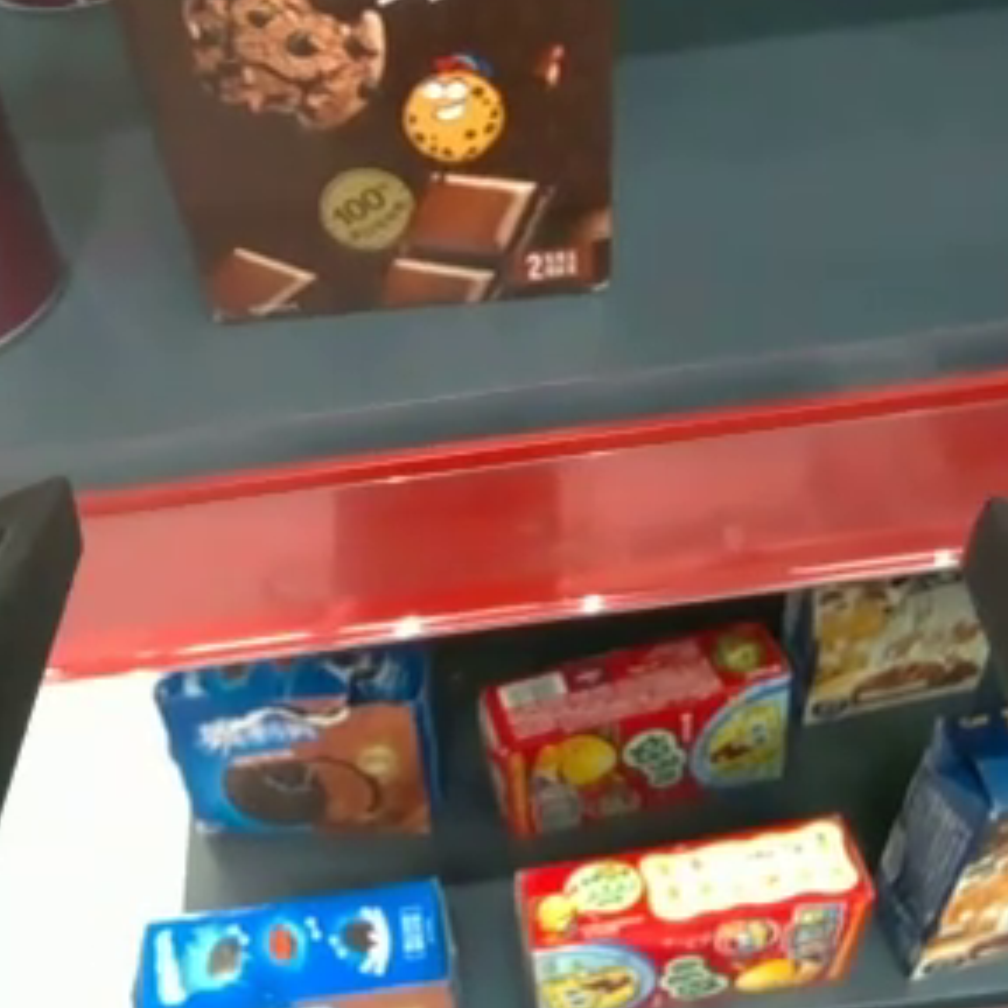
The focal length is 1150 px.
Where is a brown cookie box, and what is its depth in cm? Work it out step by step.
Location: (372, 194)
Edge pixels: (159, 134), (610, 134)
Span in the image = 610 - 159 = 451 px
Actual span ≈ 8.4 cm
Distance = focal length * actual span / span in the image = 1150 * 8.4 / 451 = 21.4 cm
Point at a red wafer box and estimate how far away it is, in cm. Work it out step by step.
Location: (722, 915)
Edge pixels: (530, 951), (871, 891)
Span in the image = sqrt((871 - 530)^2 + (951 - 891)^2) = 346 px
Actual span ≈ 14.1 cm
Distance = focal length * actual span / span in the image = 1150 * 14.1 / 346 = 46.9 cm
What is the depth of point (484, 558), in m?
0.233
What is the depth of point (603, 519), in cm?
23.1
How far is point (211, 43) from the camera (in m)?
0.200
